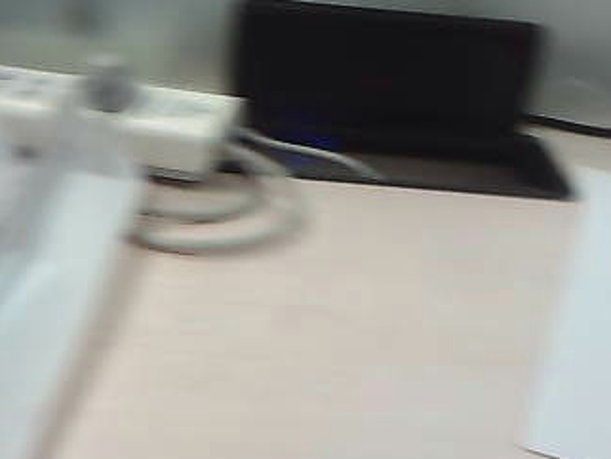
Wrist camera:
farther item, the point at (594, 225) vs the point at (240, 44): The point at (240, 44).
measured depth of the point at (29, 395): 32.7 centimeters.
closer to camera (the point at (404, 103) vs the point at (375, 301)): The point at (375, 301).
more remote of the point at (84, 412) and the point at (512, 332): The point at (512, 332).
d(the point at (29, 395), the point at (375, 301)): 18.2 centimeters.
